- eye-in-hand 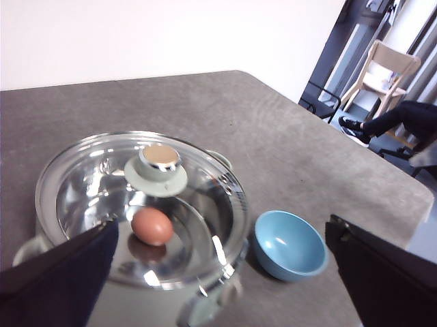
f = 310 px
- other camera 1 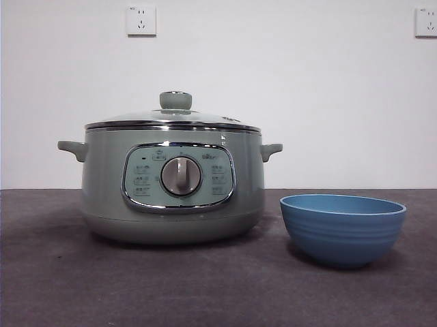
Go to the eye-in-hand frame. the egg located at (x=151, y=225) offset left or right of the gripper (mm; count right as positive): -93
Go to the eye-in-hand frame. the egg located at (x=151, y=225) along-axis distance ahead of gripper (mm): 234
